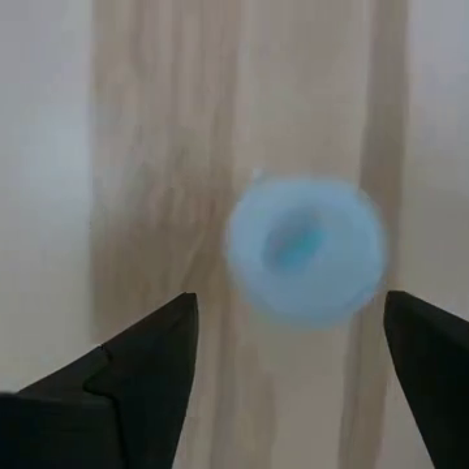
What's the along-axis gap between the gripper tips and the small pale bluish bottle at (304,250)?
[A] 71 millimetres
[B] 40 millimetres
[B] 40 millimetres
